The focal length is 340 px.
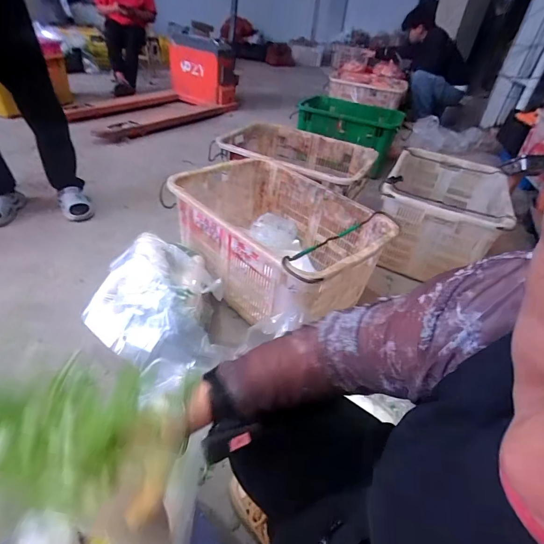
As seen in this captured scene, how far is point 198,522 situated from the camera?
646 mm

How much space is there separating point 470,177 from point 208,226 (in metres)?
1.277

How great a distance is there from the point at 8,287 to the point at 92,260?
272mm

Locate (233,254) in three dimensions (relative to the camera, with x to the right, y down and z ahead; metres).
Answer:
(-0.114, -0.051, 1.011)

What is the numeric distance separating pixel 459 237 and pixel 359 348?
41.07 inches

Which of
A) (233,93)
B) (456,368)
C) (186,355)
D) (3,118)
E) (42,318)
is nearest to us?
(456,368)

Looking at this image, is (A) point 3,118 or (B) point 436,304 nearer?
(B) point 436,304

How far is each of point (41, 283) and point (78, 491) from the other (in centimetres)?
109.6

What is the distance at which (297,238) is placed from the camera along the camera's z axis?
53.33 inches

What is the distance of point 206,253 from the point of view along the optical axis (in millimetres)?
1126

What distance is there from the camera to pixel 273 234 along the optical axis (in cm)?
133.7

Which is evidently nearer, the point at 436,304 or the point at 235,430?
the point at 436,304

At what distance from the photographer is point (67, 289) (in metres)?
1.151

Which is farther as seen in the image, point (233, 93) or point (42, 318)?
point (233, 93)

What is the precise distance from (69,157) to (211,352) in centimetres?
110.6

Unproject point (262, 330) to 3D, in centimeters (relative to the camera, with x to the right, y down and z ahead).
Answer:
(-2.1, 12.8, 74.3)

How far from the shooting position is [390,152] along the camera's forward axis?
2.148 meters

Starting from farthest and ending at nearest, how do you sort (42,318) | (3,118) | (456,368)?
(3,118)
(42,318)
(456,368)

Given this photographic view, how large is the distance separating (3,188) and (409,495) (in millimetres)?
1683

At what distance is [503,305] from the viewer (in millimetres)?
230

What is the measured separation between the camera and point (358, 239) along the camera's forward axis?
118.0 cm

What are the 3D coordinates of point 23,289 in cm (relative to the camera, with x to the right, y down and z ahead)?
(-83.3, 6.0, 113.3)

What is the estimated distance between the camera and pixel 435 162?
62.48 inches
